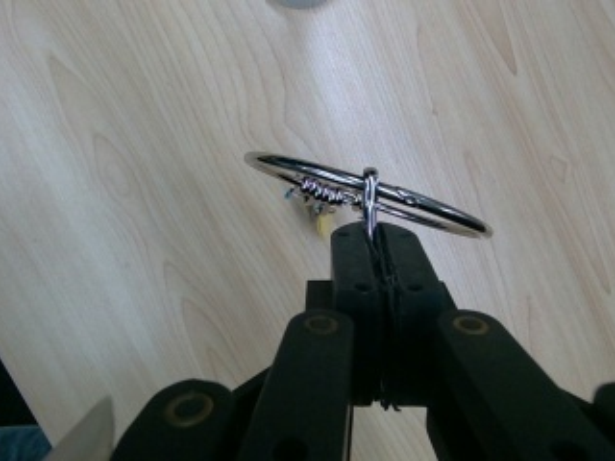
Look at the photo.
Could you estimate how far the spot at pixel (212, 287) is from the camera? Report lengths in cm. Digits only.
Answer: 29.5
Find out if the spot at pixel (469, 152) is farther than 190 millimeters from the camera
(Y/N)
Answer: Y
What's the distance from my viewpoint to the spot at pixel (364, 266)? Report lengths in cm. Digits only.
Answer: 9.2
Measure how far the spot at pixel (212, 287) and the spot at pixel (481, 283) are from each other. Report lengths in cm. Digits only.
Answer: 19.2
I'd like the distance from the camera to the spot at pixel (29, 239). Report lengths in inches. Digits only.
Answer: 11.5
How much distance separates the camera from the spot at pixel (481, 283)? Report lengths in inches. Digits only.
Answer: 11.6
